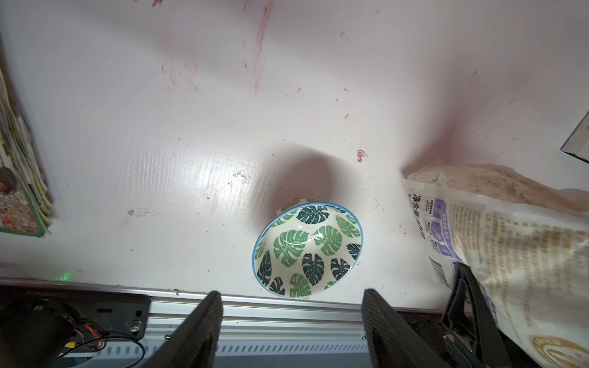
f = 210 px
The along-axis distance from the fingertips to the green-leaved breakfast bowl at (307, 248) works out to 0.143 m.
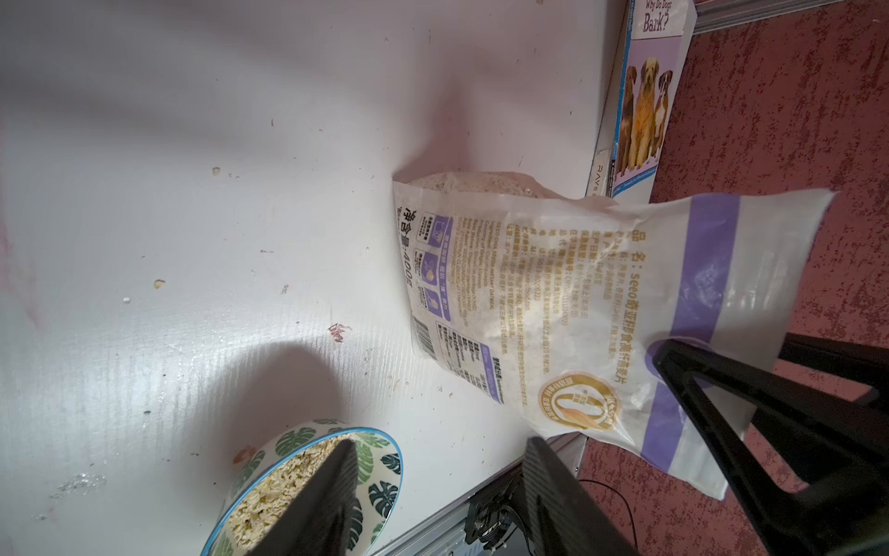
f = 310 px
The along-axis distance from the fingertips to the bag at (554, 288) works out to 0.072 m.
